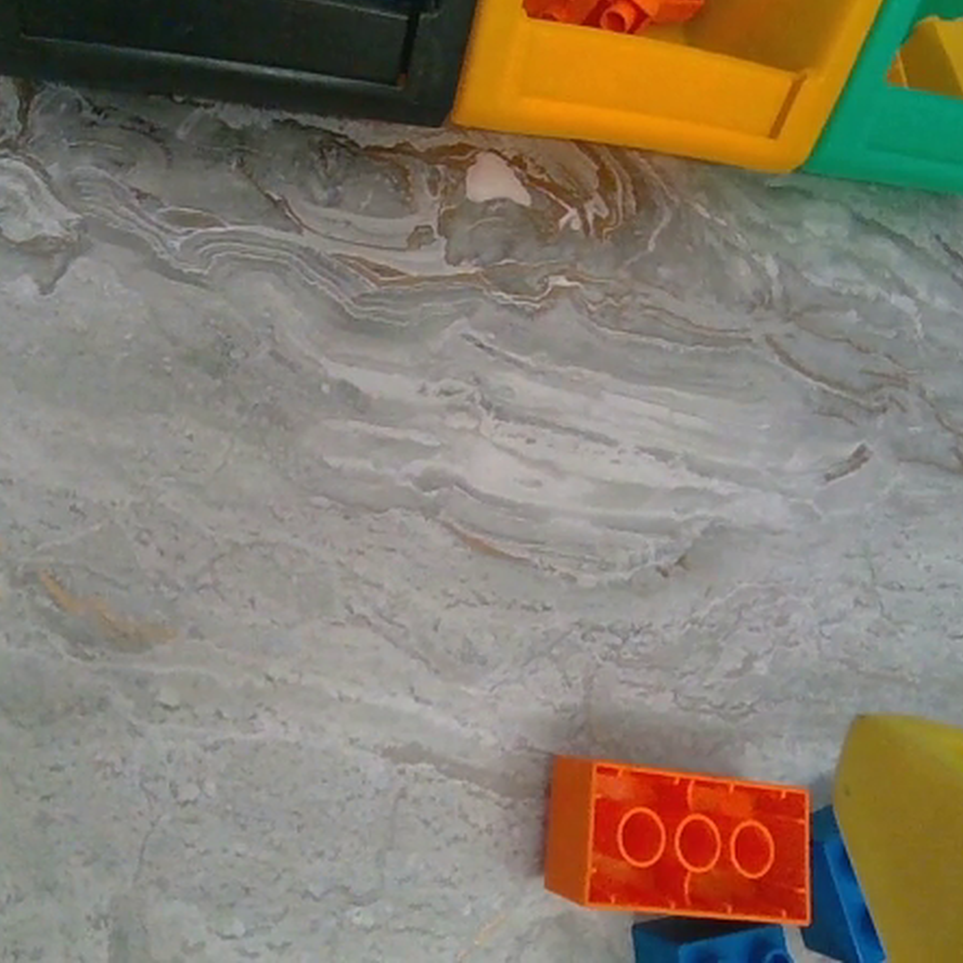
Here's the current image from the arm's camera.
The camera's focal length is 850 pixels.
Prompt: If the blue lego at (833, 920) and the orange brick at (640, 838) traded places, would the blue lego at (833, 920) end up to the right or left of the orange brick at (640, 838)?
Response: Left

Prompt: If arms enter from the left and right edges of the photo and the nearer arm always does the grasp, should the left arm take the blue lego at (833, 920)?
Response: No

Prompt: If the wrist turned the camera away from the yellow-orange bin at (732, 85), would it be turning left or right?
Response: Left

